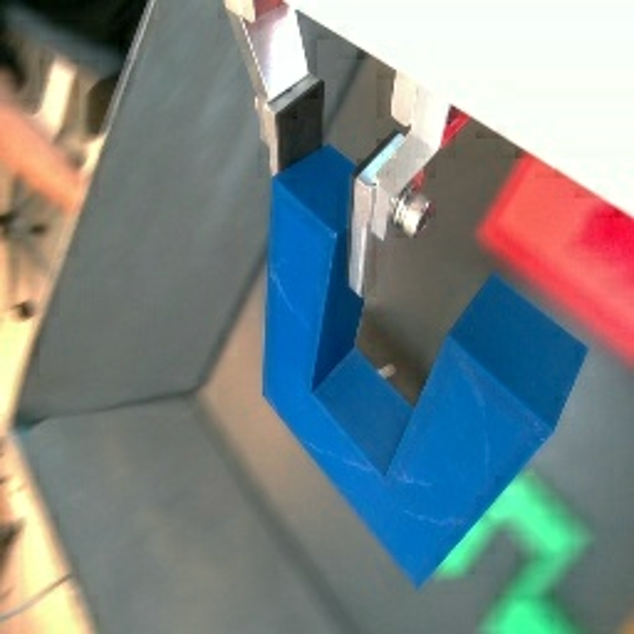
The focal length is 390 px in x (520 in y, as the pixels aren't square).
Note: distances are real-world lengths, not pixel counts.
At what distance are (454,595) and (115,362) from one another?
1.510 ft

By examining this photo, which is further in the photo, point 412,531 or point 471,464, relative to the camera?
point 412,531

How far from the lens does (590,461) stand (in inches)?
13.49

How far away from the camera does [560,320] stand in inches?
14.08

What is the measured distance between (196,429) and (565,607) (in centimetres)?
43.8

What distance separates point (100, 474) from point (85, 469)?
0.068ft

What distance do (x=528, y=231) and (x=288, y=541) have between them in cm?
37.1

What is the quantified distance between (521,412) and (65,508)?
0.54m

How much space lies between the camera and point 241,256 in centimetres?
50.1

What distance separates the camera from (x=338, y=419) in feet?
0.54

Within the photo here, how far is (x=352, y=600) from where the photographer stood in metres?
0.44

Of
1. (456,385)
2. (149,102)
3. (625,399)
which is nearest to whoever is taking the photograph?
(456,385)

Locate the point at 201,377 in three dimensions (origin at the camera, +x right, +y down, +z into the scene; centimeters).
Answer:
(-15.3, 6.5, 54.8)

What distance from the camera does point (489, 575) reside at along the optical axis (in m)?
0.38

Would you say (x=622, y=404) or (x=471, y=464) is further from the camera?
(x=622, y=404)

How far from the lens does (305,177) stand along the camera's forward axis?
0.14m

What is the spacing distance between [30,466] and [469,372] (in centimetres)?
57.3

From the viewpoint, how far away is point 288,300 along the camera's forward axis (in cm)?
15.6

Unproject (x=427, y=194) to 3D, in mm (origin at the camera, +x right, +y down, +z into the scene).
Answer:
(127, -99, 417)

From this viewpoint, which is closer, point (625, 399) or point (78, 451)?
point (625, 399)

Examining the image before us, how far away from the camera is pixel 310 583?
457 mm

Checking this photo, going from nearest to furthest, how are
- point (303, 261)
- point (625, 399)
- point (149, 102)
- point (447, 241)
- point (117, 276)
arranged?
1. point (303, 261)
2. point (625, 399)
3. point (447, 241)
4. point (149, 102)
5. point (117, 276)

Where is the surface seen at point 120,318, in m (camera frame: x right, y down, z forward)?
(-0.248, 0.002, 0.502)
